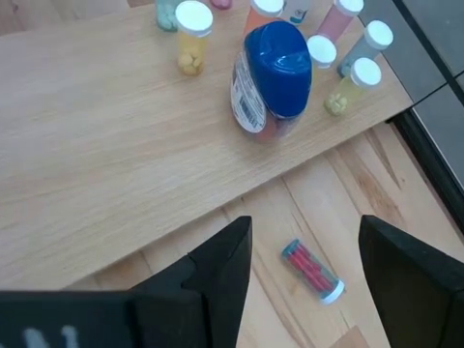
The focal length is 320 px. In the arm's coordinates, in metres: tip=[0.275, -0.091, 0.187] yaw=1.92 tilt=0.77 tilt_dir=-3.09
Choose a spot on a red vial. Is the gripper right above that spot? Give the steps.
Red vial: pixel (312, 271)
Spot straight below the gripper: (237, 265)
Gap right in the picture ≈ 0.076 m
Gap up in the picture ≈ -0.001 m
Picture right, in the arm's axes = (cos(yaw), sin(yaw)) = (cos(1.92), sin(1.92)) = (-0.342, 0.940)
Picture up, in the arm's axes = (-sin(yaw), cos(yaw)) = (-0.940, -0.342)
Move = gap right * picture right + gap up * picture up = 0.076 * (-0.342, 0.940) + (-0.001) * (-0.940, -0.342) = (-0.025, 0.072) m
Goal = tip + move = (0.275, -0.091) + (-0.025, 0.072) = (0.250, -0.019) m
Length of the move = sqrt((-0.025)^2 + 0.072^2) = 0.076 m
Lined up (within 0.02 m)? 0.076 >= 0.02, so no
